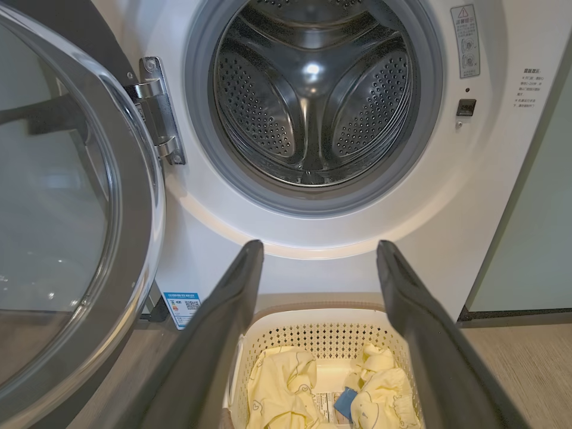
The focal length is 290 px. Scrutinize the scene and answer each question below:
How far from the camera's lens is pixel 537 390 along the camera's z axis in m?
0.486

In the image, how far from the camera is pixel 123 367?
638mm

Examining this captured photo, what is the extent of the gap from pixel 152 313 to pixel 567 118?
80.9cm

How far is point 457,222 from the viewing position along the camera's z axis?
42.8 cm

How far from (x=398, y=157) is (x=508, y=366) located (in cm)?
49.6

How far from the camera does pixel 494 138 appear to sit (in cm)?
34.8

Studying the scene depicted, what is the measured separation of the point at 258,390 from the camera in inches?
18.43

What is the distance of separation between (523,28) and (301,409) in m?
0.583

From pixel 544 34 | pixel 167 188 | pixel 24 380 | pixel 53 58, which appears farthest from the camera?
pixel 167 188

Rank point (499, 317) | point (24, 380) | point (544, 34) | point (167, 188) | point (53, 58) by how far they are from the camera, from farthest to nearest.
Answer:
point (499, 317) → point (167, 188) → point (544, 34) → point (24, 380) → point (53, 58)

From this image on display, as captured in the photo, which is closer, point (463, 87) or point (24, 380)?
point (24, 380)

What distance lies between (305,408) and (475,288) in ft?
1.202

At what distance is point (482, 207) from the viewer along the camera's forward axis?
0.408 meters

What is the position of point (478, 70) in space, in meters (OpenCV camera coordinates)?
(0.230, -0.174, 0.320)

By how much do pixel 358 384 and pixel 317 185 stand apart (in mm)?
354

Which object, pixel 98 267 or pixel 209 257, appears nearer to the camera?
pixel 98 267

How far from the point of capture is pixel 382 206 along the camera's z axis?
446 mm

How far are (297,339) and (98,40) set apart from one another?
1.697ft

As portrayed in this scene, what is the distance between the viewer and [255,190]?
454 millimetres

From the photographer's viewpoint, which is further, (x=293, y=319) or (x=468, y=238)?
(x=293, y=319)

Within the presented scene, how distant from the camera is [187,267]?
53.8cm

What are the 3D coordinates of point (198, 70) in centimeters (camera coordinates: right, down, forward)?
(-10.5, -17.2, 35.9)

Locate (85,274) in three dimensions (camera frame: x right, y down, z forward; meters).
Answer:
(-0.208, 0.063, 0.327)
